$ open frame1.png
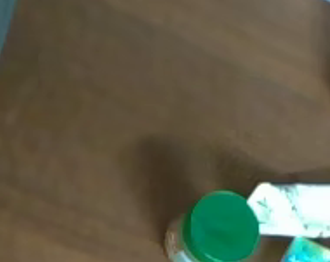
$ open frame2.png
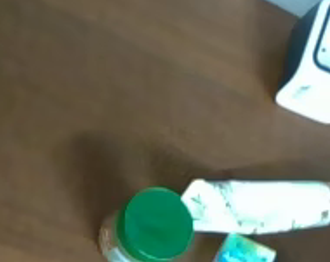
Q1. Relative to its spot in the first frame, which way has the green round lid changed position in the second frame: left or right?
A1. left

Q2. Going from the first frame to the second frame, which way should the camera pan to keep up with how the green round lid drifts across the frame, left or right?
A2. left

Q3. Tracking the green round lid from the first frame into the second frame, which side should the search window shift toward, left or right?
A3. left

